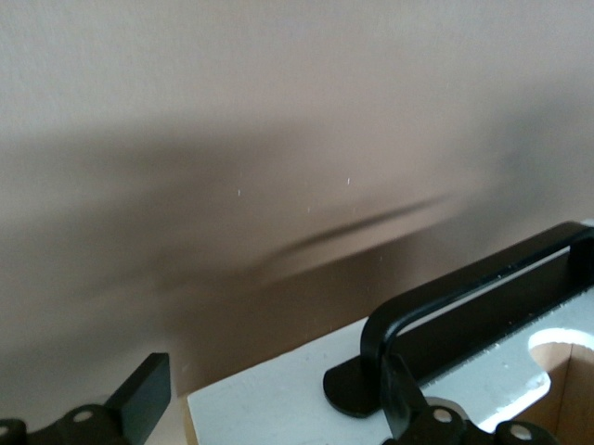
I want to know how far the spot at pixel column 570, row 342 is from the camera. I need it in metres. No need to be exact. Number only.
0.22
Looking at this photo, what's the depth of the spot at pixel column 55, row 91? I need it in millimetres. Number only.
201
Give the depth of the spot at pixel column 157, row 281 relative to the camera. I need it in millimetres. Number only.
261
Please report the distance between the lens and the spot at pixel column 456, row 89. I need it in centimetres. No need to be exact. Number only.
33
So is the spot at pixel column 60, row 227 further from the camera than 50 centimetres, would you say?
nope
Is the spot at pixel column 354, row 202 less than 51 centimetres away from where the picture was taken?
yep
